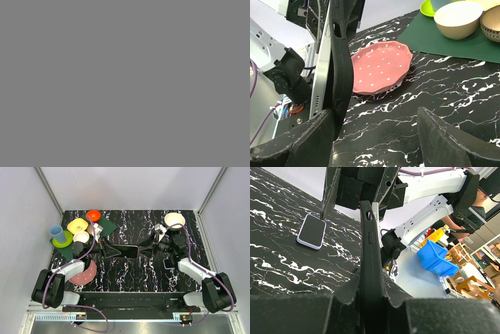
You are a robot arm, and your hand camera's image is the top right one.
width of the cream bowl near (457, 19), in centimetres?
About 11.4 centimetres
